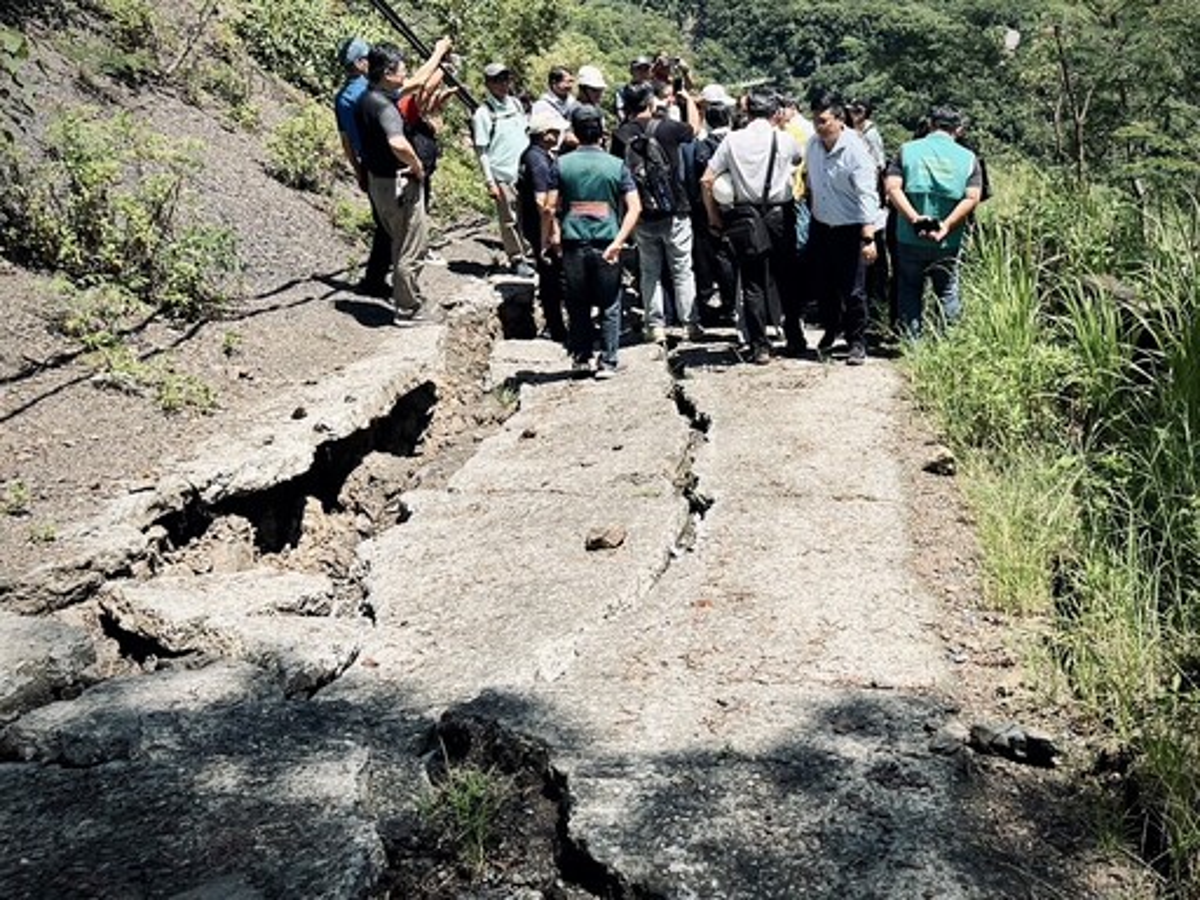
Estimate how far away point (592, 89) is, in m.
7.90
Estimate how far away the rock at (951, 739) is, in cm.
310.7
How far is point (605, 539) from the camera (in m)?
4.59
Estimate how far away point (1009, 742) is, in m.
3.05
